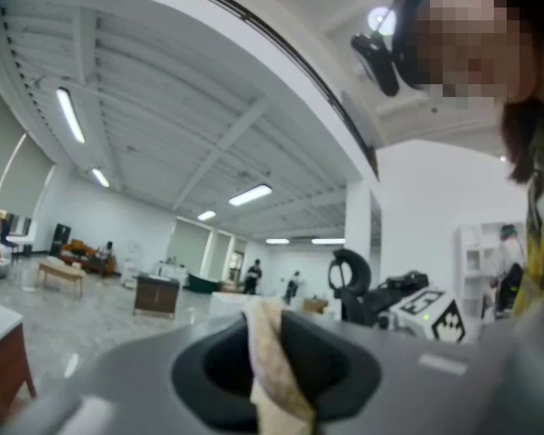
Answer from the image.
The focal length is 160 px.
Operator: farther from camera: the surface at (x=330, y=116) or the surface at (x=207, y=257)?
Robot: the surface at (x=207, y=257)
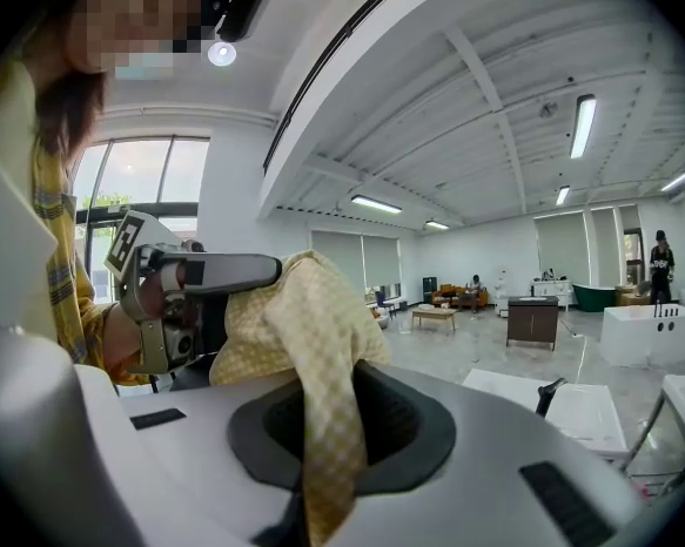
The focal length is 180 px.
Operator: farther from camera: the surface at (x=488, y=194) or the surface at (x=474, y=241)?
Robot: the surface at (x=474, y=241)
